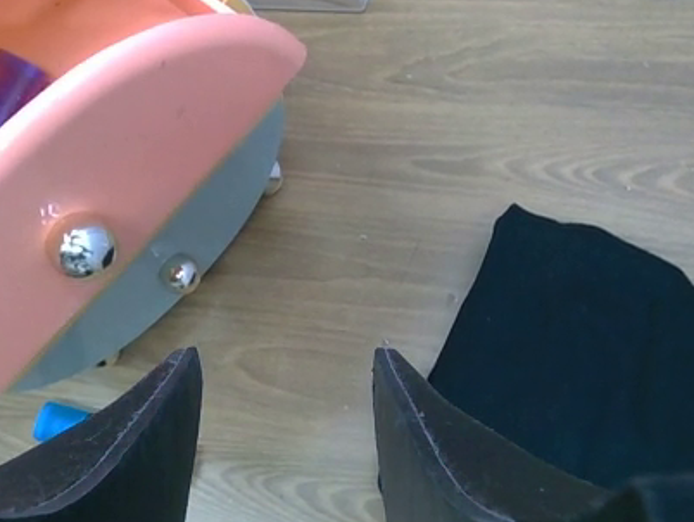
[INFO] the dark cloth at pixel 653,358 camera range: 356 mm
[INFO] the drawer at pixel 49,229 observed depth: 218 mm
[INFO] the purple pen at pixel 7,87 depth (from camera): 267 mm
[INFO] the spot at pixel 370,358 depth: 407 mm
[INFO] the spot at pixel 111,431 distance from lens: 96 mm
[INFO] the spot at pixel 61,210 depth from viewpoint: 217 mm
